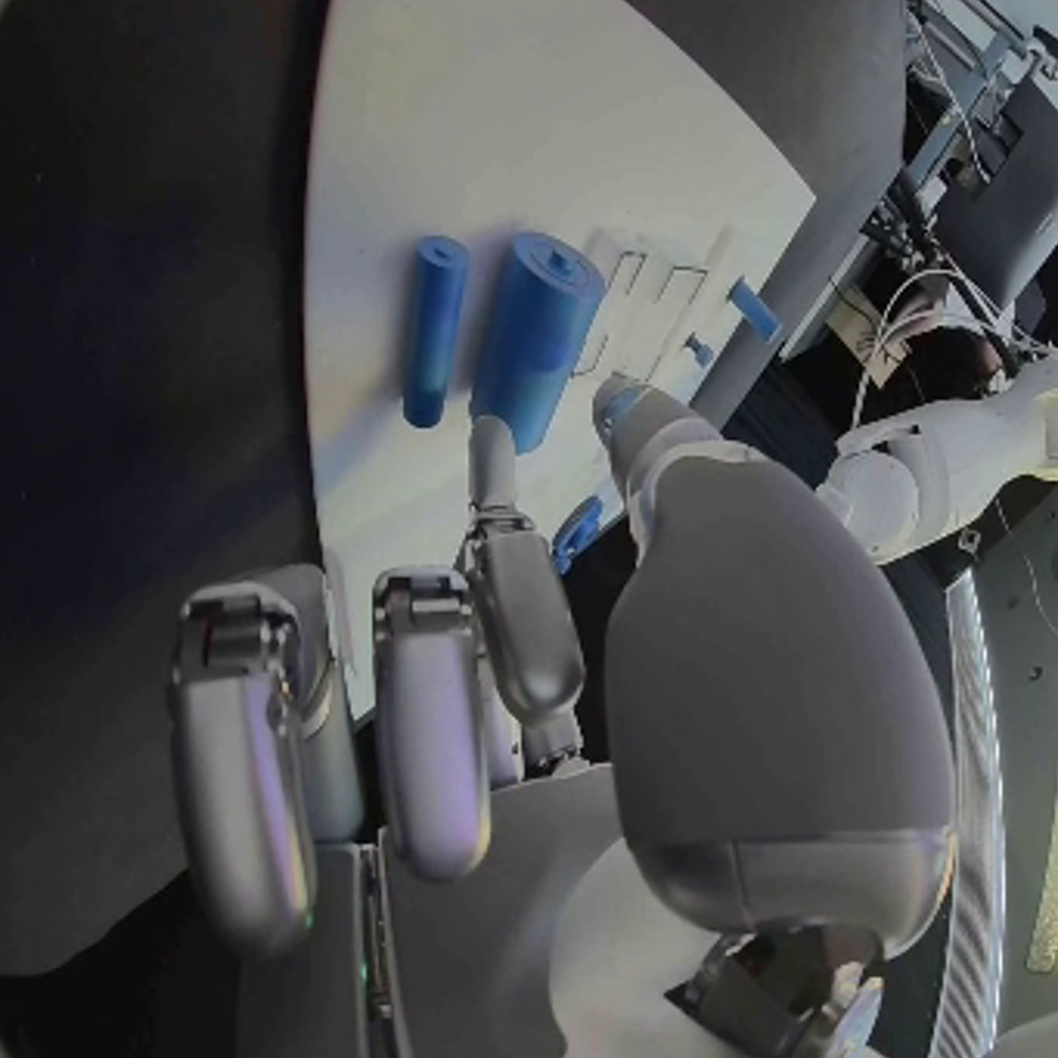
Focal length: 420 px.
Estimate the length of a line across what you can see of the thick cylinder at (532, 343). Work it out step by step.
True size ~ 3.0 cm
Edge pixels: (489, 326), (575, 360)
Size in the image = sqrt((575 - 489)**2 + (360 - 326)**2) = 92 px
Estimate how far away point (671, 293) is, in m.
0.186
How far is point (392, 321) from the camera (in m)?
0.110
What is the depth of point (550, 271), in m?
0.115
